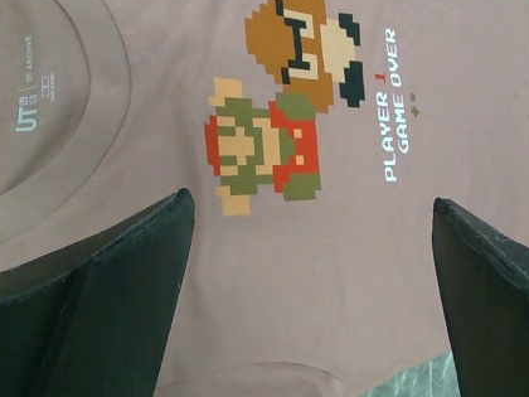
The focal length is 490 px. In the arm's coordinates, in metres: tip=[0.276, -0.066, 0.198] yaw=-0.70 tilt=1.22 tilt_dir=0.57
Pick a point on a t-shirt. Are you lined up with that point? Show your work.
T-shirt: pixel (284, 32)
Going straight down, the gripper lands at: (127, 232)
Gap right in the image ≈ 0.100 m
Gap up in the image ≈ 0.159 m
Image right, in the arm's axes = (cos(yaw), sin(yaw)) = (cos(-0.70), sin(-0.70)) = (0.765, -0.644)
Image up, in the arm's axes = (-sin(yaw), cos(yaw)) = (0.644, 0.765)
Move = gap right × image right + gap up × image up = 0.100 × (0.765, -0.644) + 0.159 × (0.644, 0.765) = (0.179, 0.057) m
New position = tip + move = (0.276, -0.066) + (0.179, 0.057) = (0.455, -0.009) m
Length of the move = √(0.179² + 0.057²) = 0.188 m
Lined up (within 0.02 m)? 0.188 ≥ 0.02, so no
